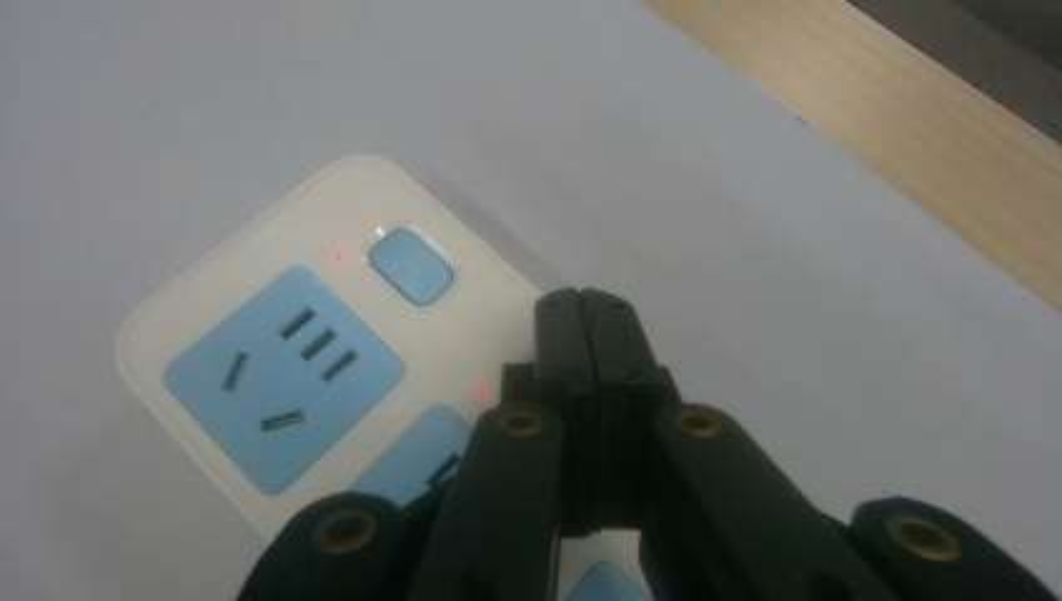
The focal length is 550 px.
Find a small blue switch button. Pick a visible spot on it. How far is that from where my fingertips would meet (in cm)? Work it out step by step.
Where the fingertips would meet: at (573, 332), depth: about 11.2 cm
Small blue switch button: at (412, 264), depth: about 11.8 cm
Forward = object depth - fingertip depth = 11.8 - 11.2 = 0.6 cm
Right of the fingertips: about -3.4 cm
Down from the fingertips: about -1.4 cm
Total distance = sqrt(forward^2 + right^2 + down^2) = sqrt(0.6^2 + (-3.4)^2 + (-1.4)^2) = 3.7 cm
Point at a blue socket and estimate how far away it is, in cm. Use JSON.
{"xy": [281, 376], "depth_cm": 10.6}
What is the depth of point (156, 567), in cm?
11.8
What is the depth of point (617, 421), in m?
0.078
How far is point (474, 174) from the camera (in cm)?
16.3
